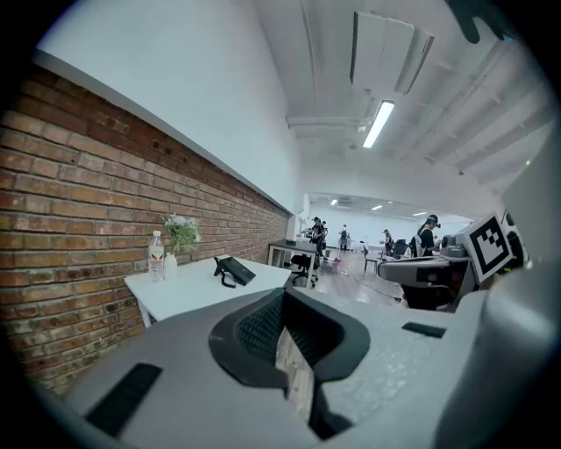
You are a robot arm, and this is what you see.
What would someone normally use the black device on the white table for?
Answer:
Making and answering phone calls
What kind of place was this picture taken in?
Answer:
It's a large indoor workspace with a brick wall, a white ceiling, desks and several people in the background.
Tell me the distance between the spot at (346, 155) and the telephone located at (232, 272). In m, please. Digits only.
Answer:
3.89
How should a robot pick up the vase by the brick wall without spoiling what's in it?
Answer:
Grip the vase gently around its body and keep it upright so the flowers aren't crushed or tipped out.
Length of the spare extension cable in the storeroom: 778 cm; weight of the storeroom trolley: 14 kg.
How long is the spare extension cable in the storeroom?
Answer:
The spare extension cable is 778 cm long.
